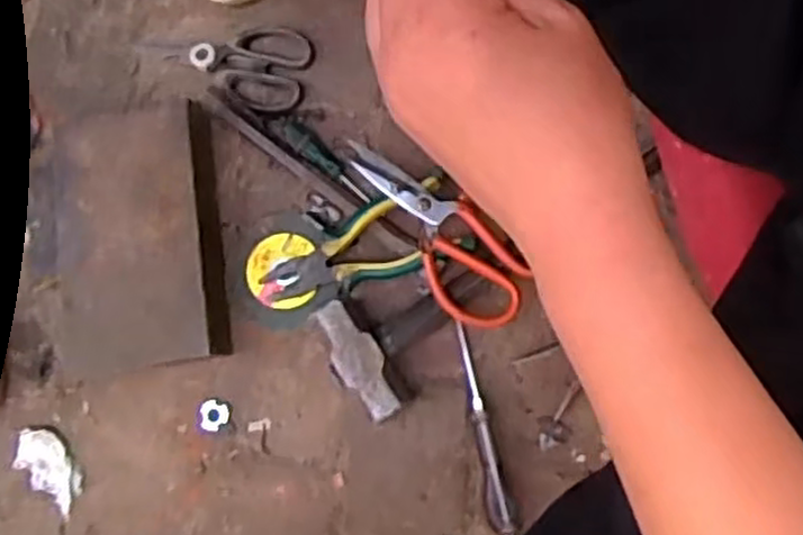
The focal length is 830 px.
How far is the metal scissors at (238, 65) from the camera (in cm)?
78.2
